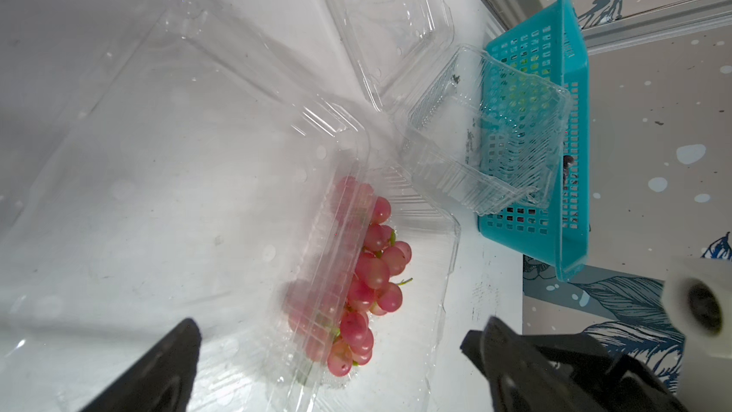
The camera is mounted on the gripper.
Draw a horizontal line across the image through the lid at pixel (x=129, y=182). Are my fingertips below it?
Yes.
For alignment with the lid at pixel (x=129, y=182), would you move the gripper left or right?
Looks like left.
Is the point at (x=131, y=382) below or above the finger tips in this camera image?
In the camera image, the point at (x=131, y=382) is below the finger tips.
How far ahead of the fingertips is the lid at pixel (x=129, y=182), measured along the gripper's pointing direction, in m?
0.058 m forward.
